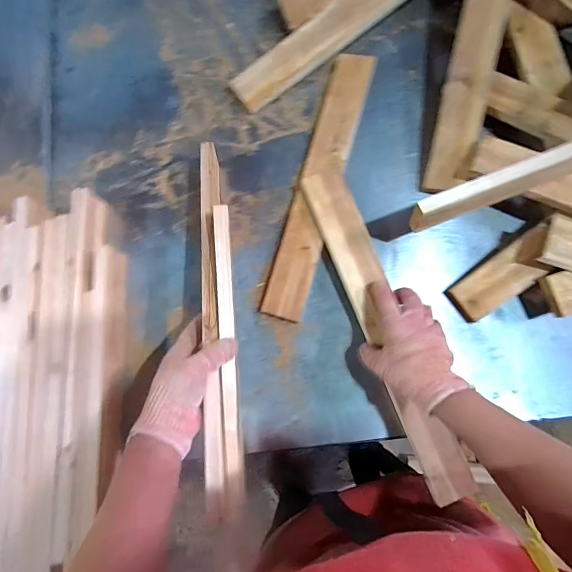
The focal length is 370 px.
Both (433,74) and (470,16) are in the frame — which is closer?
(470,16)

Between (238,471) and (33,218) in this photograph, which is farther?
(33,218)

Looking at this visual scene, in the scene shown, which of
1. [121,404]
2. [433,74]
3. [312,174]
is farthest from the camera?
[433,74]

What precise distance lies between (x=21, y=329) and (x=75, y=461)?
0.194 metres

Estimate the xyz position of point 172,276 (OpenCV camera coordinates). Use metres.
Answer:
(-0.180, -0.014, 0.583)

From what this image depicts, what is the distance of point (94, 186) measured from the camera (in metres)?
0.602

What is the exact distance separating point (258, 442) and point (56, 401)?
280mm

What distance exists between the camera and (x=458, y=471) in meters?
0.509

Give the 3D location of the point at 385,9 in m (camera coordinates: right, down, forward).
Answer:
(0.165, -0.459, 0.610)

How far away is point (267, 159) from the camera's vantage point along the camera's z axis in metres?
0.613

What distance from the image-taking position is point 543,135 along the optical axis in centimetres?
55.5

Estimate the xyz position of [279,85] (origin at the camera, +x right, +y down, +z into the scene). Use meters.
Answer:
(-0.011, -0.338, 0.621)

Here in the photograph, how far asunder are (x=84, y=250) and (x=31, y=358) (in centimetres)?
16.3

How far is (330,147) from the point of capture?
590mm

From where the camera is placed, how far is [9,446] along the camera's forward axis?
1.580 ft

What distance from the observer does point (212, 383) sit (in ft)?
1.443

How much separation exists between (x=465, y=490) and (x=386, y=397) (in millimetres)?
160

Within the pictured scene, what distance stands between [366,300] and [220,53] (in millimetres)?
505

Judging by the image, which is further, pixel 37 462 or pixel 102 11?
pixel 102 11

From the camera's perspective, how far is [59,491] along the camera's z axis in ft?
1.544

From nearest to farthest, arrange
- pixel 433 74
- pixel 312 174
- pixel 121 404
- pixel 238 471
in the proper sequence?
1. pixel 238 471
2. pixel 121 404
3. pixel 312 174
4. pixel 433 74

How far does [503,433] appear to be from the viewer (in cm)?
38.2

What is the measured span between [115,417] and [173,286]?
0.203 m
